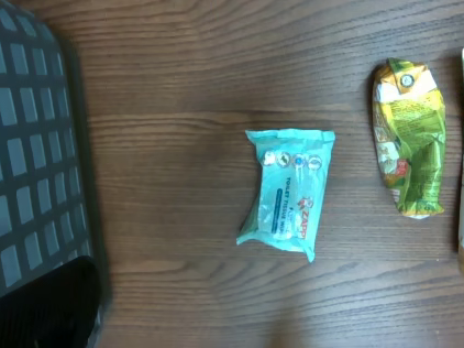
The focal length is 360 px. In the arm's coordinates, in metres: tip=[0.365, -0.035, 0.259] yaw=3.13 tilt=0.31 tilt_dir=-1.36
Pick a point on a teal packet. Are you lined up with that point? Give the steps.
Teal packet: at (294, 150)
Where the gripper would land: (299, 147)
Offset right in the image ≈ -0.004 m
Offset up in the image ≈ -0.003 m
Image right, in the arm's axes = (cos(yaw), sin(yaw)) = (cos(3.13), sin(3.13)) = (-1.000, 0.012)
Image up, in the arm's axes = (-sin(yaw), cos(yaw)) = (-0.012, -1.000)
Move = offset right × image right + offset up × image up = -0.004 × (-1.000, 0.012) + (-0.003) × (-0.012, -1.000) = (0.004, 0.003) m
Target = tip + move = (0.365, -0.035) + (0.004, 0.003) = (0.369, -0.032) m
Length of the move = √(0.004² + 0.003²) = 0.005 m
Lined up (within 0.02 m)? 0.005 < 0.02, so yes
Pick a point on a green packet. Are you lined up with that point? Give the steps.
Green packet: at (408, 101)
Where the gripper would land: (299, 147)
Offset right in the image ≈ 0.090 m
Offset up in the image ≈ 0.045 m
Image right, in the arm's axes = (cos(yaw), sin(yaw)) = (cos(3.13), sin(3.13)) = (-1.000, 0.012)
Image up, in the arm's axes = (-sin(yaw), cos(yaw)) = (-0.012, -1.000)
Move = offset right × image right + offset up × image up = 0.090 × (-1.000, 0.012) + 0.045 × (-0.012, -1.000) = (-0.091, -0.044) m
Target = tip + move = (0.365, -0.035) + (-0.091, -0.044) = (0.274, -0.079) m
Length of the move = √((-0.091)² + (-0.044)²) = 0.101 m
Lined up (within 0.02 m)? 0.101 ≥ 0.02, so no
